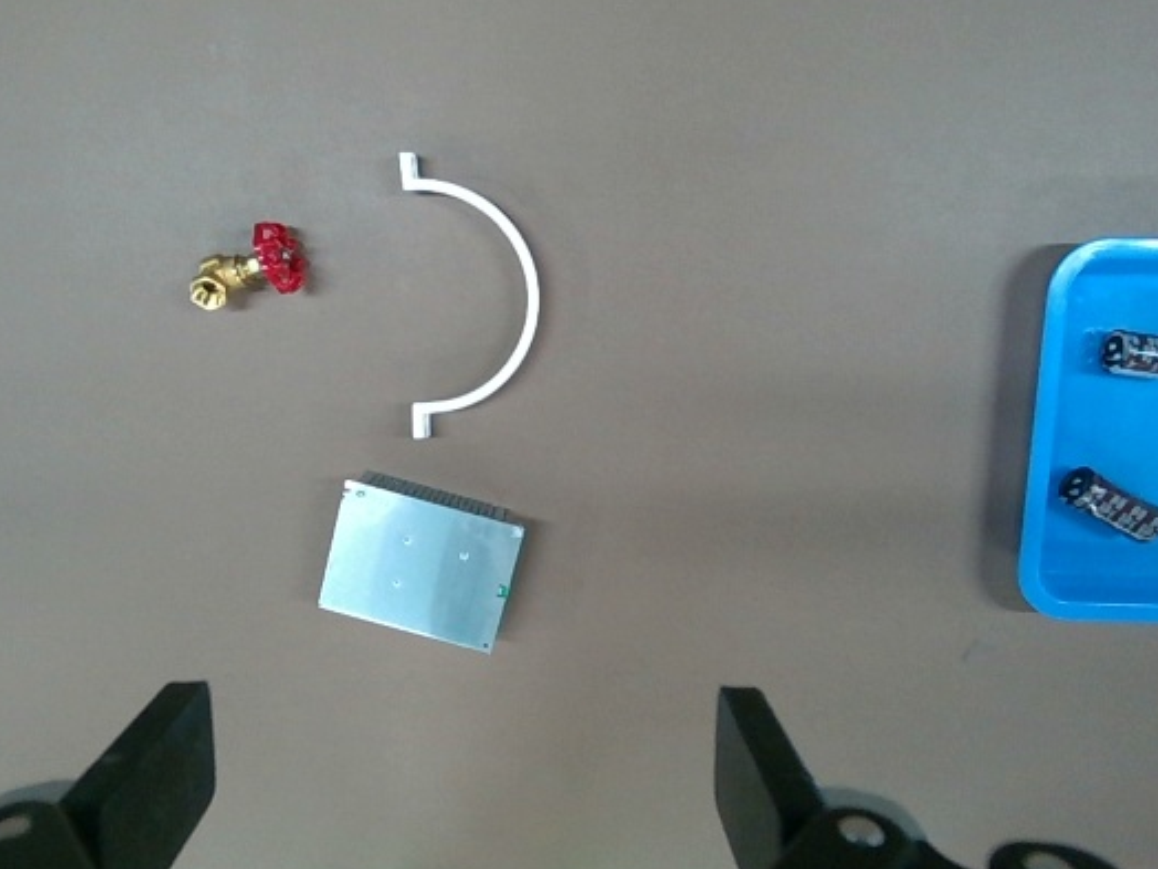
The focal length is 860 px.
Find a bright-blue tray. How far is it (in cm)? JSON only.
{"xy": [1145, 432], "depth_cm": 59.9}
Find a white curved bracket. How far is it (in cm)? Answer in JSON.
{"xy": [425, 410], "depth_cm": 60.3}
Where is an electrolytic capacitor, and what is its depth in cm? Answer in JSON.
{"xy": [1092, 494], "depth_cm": 58.5}
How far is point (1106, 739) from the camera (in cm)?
64.3
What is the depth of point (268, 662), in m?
0.667
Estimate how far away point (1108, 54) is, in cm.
56.5
